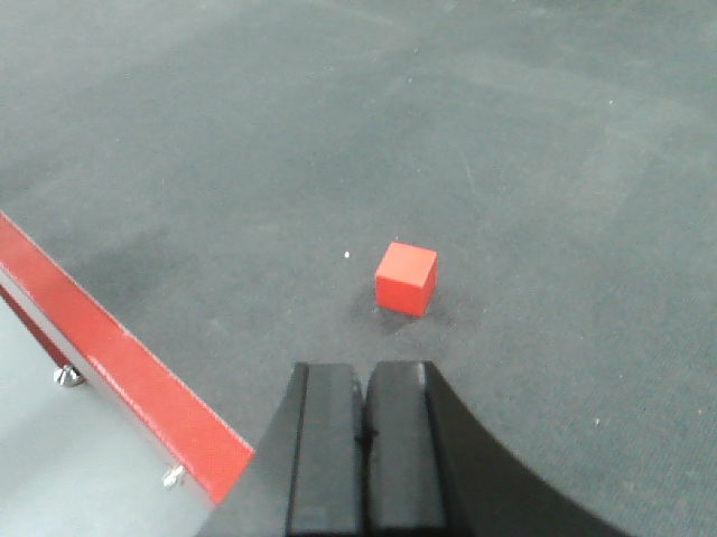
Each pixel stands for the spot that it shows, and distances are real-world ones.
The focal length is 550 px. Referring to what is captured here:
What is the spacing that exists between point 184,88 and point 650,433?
1.878ft

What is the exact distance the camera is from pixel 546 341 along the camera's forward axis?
371 mm

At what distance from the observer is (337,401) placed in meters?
0.10

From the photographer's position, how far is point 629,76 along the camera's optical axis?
601mm

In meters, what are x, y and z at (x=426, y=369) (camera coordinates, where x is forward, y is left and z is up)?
(0.113, -0.014, -0.024)

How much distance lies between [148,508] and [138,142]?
782mm

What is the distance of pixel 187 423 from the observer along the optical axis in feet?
1.15

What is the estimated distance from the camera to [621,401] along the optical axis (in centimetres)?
33.7

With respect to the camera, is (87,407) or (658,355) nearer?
(658,355)

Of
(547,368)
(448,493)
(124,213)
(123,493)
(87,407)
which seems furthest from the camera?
(87,407)

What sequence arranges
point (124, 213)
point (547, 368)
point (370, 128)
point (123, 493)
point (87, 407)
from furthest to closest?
point (87, 407)
point (123, 493)
point (370, 128)
point (124, 213)
point (547, 368)

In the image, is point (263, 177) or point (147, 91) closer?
point (263, 177)

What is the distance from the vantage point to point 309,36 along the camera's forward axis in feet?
2.37

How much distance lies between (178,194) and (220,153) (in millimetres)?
66

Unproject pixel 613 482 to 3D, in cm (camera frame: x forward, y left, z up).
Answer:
(30.4, -13.9, -12.7)

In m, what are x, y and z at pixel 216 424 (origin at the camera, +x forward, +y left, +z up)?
(0.348, 0.088, -0.109)

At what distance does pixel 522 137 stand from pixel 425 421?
0.48 metres

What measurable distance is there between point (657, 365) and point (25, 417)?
4.152 feet

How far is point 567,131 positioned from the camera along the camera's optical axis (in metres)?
0.54

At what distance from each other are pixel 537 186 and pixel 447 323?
0.17 meters

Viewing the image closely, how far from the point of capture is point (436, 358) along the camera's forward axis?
368 millimetres

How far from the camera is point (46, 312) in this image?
0.42 metres

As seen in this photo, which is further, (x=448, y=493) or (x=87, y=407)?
(x=87, y=407)
